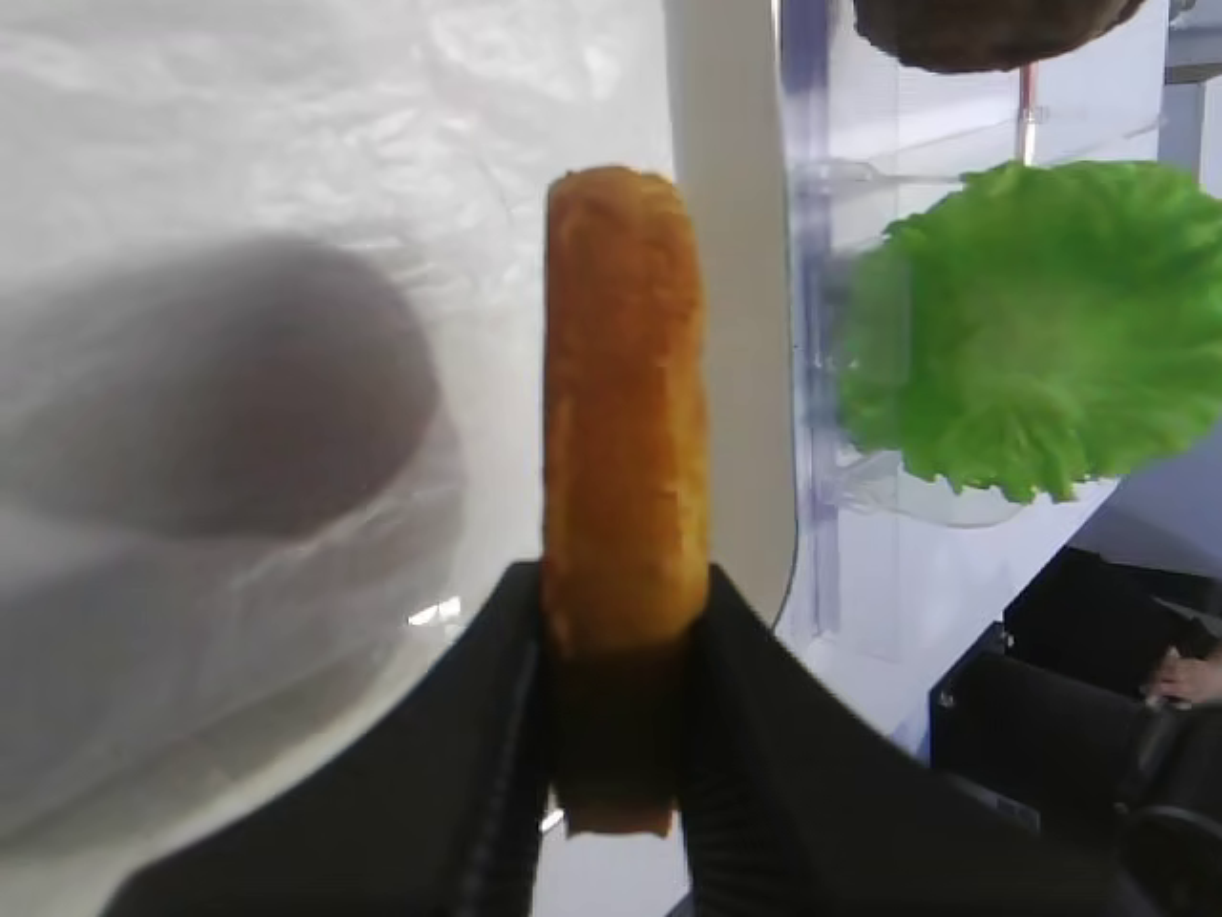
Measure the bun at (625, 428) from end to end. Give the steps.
True span ≈ 8.0 cm
Edge pixels: (625, 169), (625, 831)
Span in pixels = 831 - 169 = 662 px
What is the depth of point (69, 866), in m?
0.158
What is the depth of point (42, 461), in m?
0.146
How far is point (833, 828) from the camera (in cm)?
6.2
